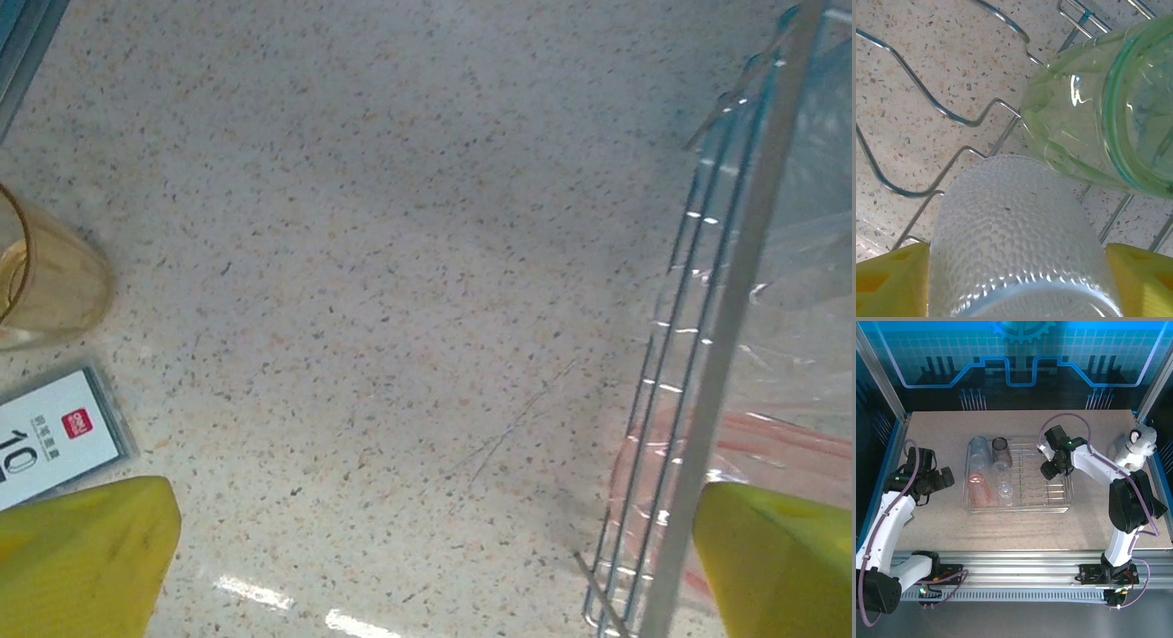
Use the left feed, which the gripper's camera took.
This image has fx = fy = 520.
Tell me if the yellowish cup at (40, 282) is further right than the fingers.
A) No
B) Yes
A
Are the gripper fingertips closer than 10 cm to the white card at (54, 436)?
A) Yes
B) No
B
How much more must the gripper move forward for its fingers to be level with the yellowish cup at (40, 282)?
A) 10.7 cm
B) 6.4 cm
A
